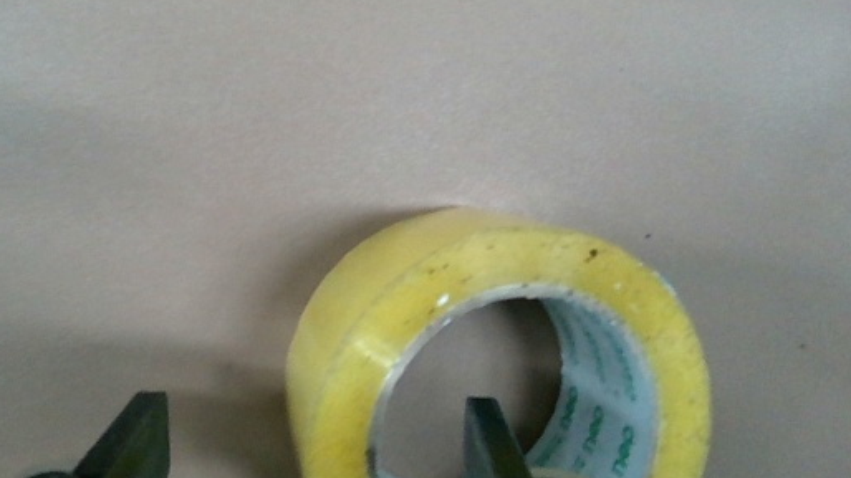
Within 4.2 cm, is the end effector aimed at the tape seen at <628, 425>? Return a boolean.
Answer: false
